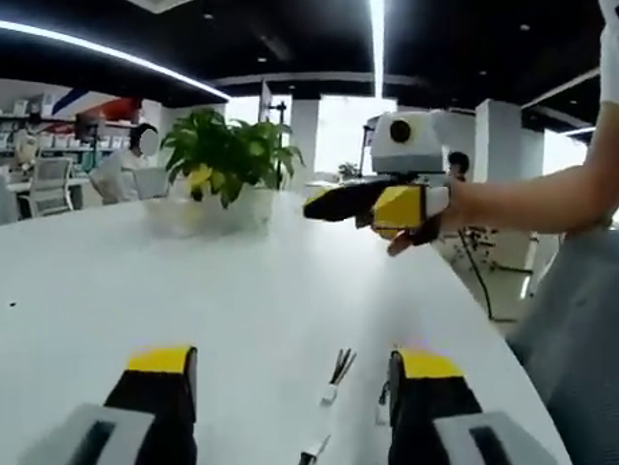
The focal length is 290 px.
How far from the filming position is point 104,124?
3274 mm

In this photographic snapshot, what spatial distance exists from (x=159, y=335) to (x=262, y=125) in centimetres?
58.6

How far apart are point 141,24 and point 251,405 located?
453.8 cm

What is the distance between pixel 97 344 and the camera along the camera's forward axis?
203 mm

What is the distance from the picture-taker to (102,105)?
437.2cm

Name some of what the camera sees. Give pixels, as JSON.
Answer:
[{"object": "cables", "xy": [322, 429]}]

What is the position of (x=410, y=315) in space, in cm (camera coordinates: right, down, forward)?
(13.4, 11.0, 34.9)

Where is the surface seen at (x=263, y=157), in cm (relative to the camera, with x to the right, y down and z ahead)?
(-11.2, -18.4, 67.7)

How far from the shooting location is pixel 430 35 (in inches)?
113.91

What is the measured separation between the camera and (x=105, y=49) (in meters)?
2.724

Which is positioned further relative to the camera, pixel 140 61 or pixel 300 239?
pixel 140 61

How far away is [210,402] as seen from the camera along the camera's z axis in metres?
0.178

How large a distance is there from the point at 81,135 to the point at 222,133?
386.2 centimetres

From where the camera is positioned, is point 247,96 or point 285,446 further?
point 247,96

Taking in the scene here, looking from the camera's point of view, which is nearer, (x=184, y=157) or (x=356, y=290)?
(x=356, y=290)

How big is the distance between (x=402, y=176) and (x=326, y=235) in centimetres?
49.4

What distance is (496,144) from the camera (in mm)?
4110

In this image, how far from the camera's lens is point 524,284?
2.618m
